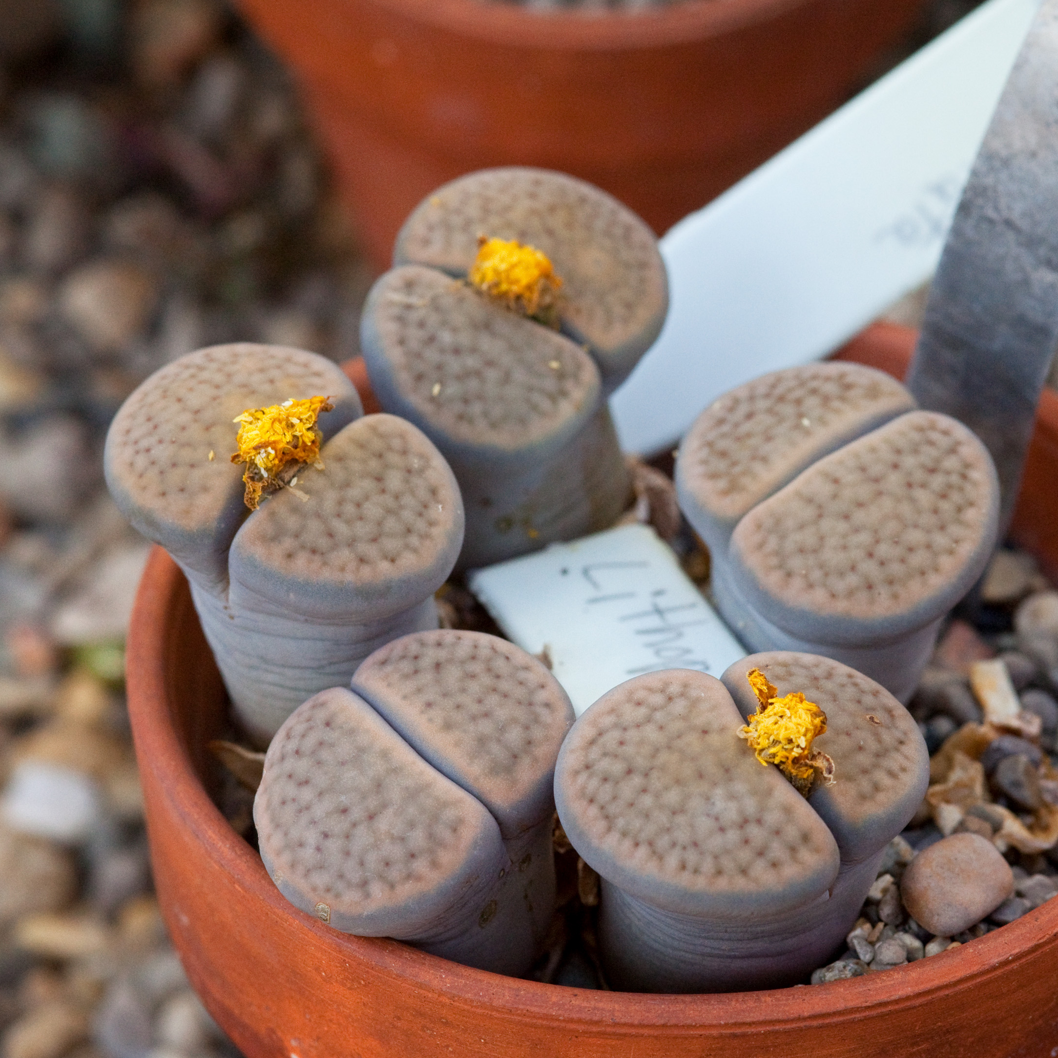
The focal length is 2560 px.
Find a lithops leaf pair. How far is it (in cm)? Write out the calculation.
Pixel: (517, 346)
Opposite edges: (513, 167), (524, 550)
Apparent size = sqrt((524 - 513)**2 + (550 - 167)**2) = 383 px
Real size ~ 3.4 cm
Depth = focal length * real size / apparent size = 2560 * 3.4 / 383 = 22.7 cm
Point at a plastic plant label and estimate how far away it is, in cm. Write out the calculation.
Pixel: (605, 610)
Opposite edges: (468, 586), (746, 652)
Apparent size = sqrt((746 - 468)**2 + (652 - 586)**2) = 286 px
Real size ~ 2.6 cm
Depth = focal length * real size / apparent size = 2560 * 2.6 / 286 = 23.3 cm
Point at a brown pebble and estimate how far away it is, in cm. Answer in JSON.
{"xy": [957, 884], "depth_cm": 21.9}
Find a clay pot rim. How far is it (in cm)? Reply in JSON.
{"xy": [767, 1002], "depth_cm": 20.1}
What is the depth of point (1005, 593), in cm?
26.1
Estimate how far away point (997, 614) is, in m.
0.262
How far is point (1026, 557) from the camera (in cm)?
26.4
